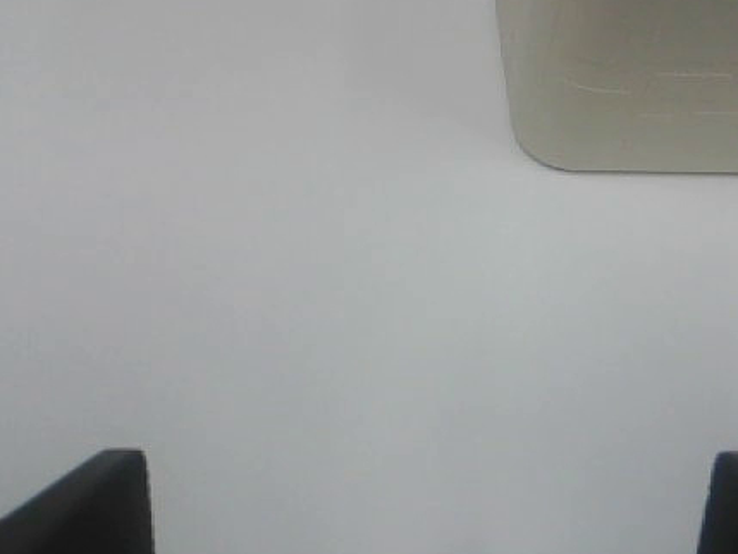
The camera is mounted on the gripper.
I'm trying to figure out if the spot at pixel <733, 162> or the beige bin near <718, 42> is closer to the camera. Which?
The beige bin near <718, 42> is nearer.
Please verify whether the lens is less than 90 cm from the spot at pixel <702, 444>.
Yes.
Let me check the distance from the beige bin near <718, 42> to the spot at pixel <733, 162>.
It comes to 9.4 cm.
Is it the case that the spot at pixel <49, 267> is closer to the camera than the spot at pixel <64, 14>?
Yes.
Find which of the spot at pixel <656, 315> and the spot at pixel <52, 59> lies farther from the camera.
Looks like the spot at pixel <52, 59>.
The spot at pixel <248, 124> — depth?
Estimated at 46.9 cm.
